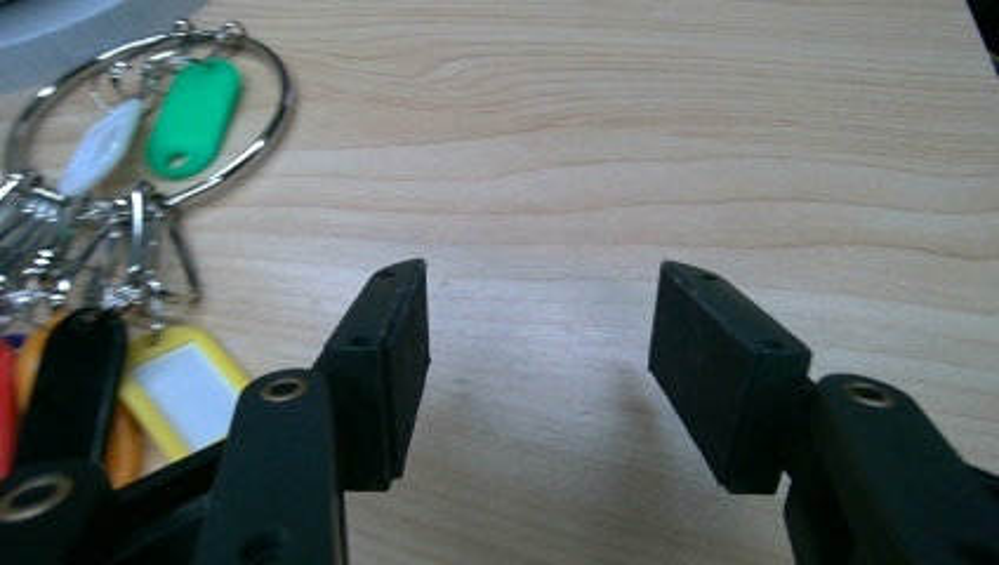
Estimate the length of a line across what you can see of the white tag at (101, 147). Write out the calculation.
Physical size ~ 3.6 cm
Edges: (65, 193), (139, 101)
Apparent size = sqrt((139 - 65)**2 + (193 - 101)**2) = 118 px
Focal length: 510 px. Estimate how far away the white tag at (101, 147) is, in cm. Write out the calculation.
Distance = focal length * physical size / apparent size = 510 * 3.6 / 118 = 15.6 cm
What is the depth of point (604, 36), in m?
0.177
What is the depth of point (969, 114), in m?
0.153
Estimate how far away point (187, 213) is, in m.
0.148
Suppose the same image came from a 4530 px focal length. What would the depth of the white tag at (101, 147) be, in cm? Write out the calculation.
Distance = focal length * physical size / apparent size = 4530 * 3.6 / 118 = 138.2 cm
